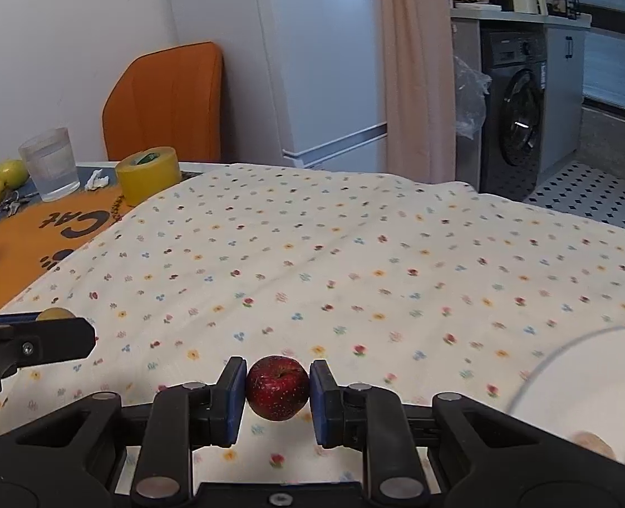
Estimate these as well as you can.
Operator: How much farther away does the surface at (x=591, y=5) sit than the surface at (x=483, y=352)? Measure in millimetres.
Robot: 1490 mm.
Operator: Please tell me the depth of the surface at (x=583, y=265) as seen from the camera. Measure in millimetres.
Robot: 291 mm.
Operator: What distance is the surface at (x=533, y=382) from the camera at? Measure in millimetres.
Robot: 167 mm.
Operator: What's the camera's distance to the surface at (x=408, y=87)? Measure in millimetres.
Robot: 1059 mm.
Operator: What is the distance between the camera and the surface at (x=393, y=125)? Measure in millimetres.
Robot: 1114 mm.
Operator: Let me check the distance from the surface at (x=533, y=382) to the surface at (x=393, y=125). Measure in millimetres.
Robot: 1043 mm.
